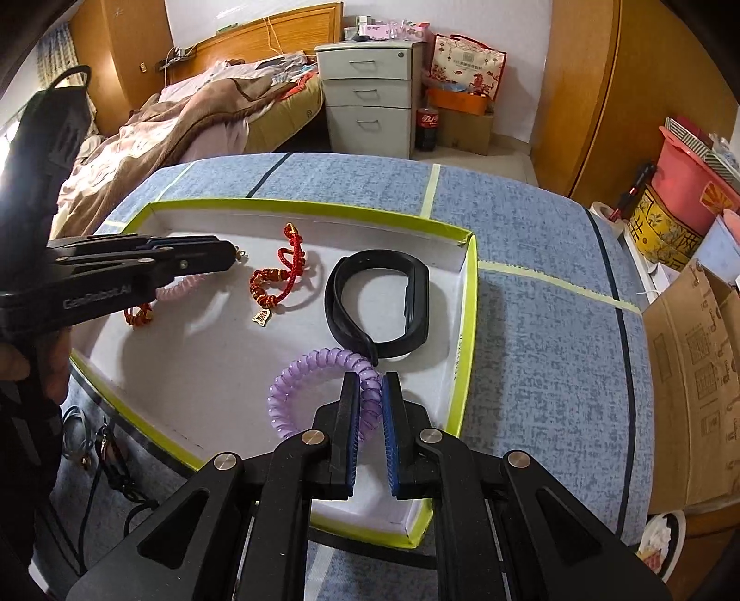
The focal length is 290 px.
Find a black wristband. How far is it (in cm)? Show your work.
Position in the image: (342, 326)
Opposite edges: (324, 308), (428, 307)
Apparent size = √((428 - 324)² + (308 - 307)²) = 104 px
True size ≈ 5.1 cm
Depth = focal length × true size / apparent size = 290 × 5.1 / 104 = 14.2 cm
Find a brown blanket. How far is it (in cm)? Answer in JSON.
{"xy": [157, 134], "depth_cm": 69.2}
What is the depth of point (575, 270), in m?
0.17
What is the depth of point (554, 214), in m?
0.20
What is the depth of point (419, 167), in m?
0.23
